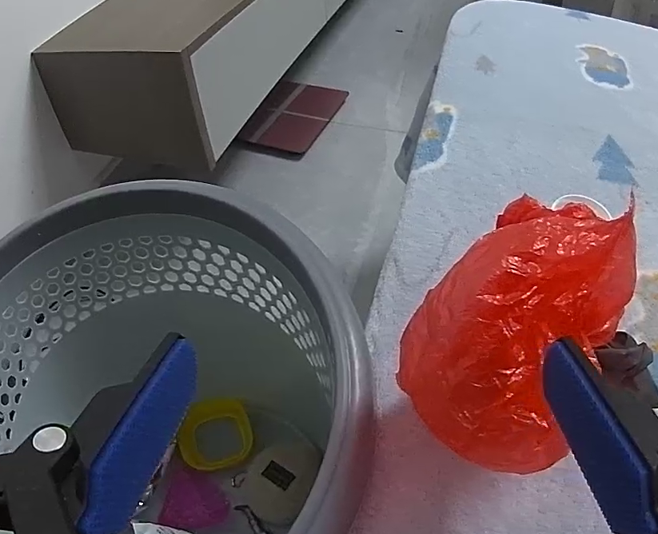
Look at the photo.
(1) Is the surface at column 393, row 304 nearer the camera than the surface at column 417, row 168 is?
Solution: Yes.
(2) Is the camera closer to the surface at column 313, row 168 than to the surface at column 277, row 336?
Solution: No.
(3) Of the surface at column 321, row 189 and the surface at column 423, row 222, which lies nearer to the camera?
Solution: The surface at column 423, row 222.
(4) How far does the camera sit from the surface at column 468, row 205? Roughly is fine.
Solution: 28 cm.
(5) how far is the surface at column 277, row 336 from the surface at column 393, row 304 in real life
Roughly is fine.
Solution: 11 cm.
